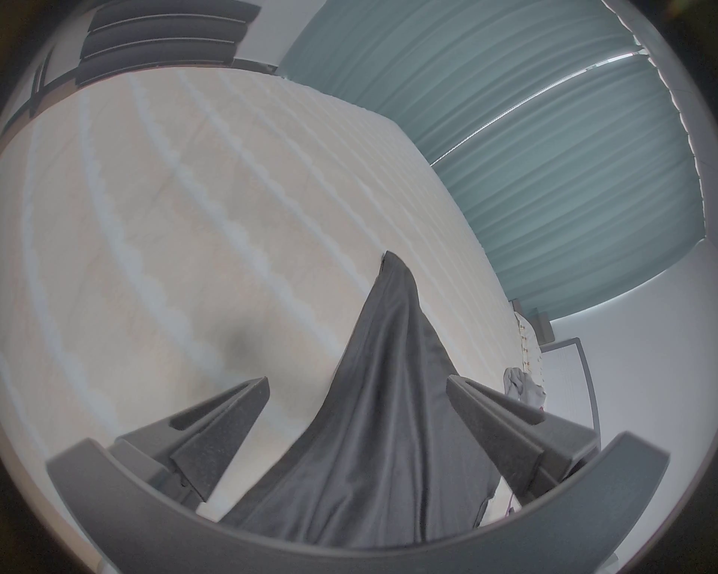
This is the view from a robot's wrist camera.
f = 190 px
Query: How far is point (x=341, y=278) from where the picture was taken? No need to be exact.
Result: Approximately 8 in.
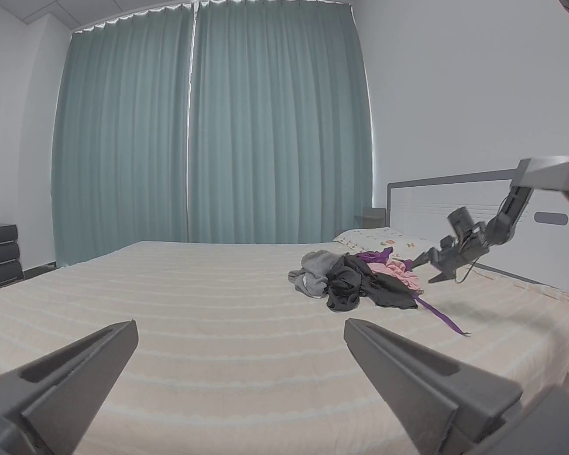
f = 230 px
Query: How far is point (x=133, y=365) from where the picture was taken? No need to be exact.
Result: Approximately 13 in.
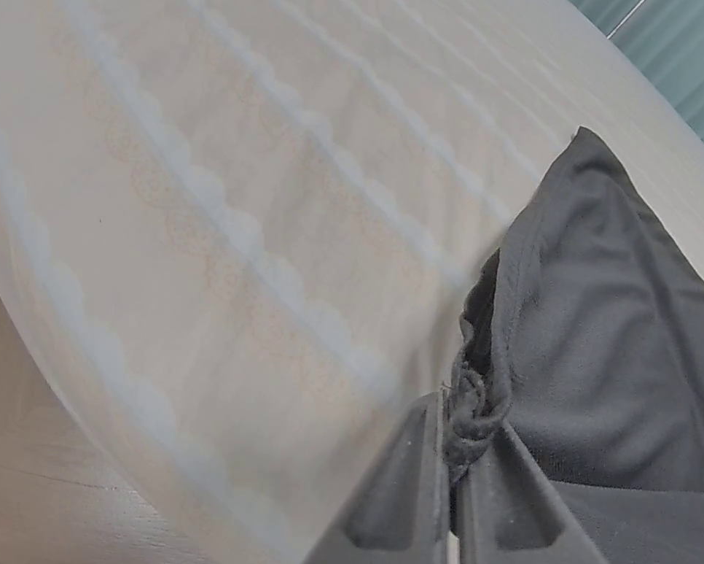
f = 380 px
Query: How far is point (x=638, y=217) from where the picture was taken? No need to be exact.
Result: Approximately 11 in.
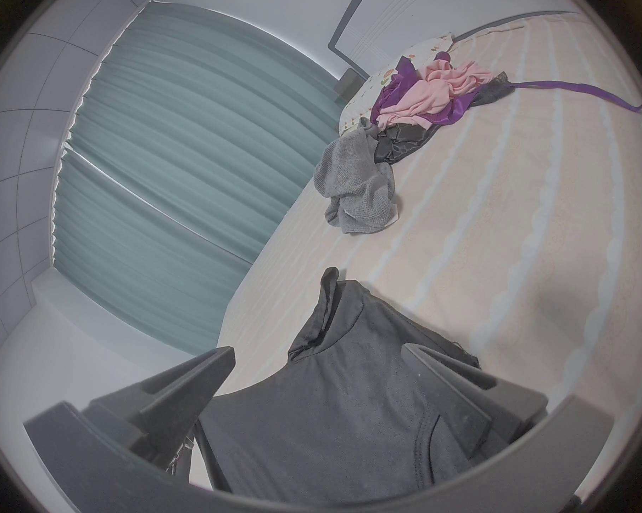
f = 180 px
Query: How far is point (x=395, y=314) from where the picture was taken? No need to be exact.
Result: Approximately 7 in.
